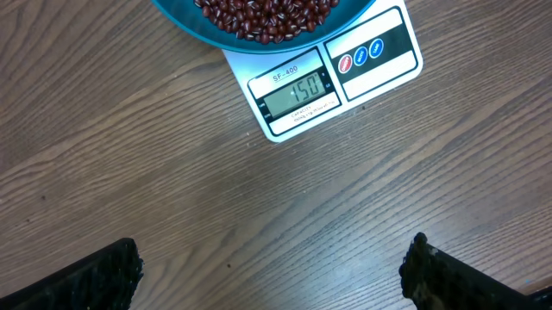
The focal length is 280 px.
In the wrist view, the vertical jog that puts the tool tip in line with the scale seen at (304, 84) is 2cm up.
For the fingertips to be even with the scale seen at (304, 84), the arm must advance 18cm.
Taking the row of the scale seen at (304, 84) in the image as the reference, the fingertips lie below it.
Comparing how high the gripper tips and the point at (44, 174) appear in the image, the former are lower.
